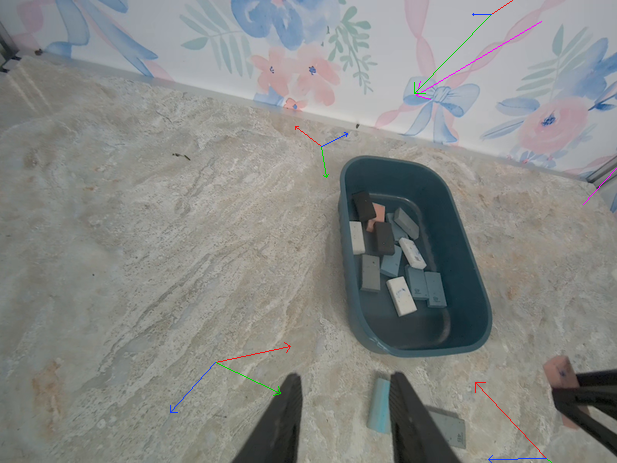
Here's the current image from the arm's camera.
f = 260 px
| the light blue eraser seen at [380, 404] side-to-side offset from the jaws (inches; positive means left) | -1.3 |
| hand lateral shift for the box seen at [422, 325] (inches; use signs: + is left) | -3.7 |
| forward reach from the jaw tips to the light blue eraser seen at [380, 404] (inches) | 4.0 |
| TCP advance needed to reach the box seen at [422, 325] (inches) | 7.2 |
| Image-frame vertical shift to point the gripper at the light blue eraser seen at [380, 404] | down |
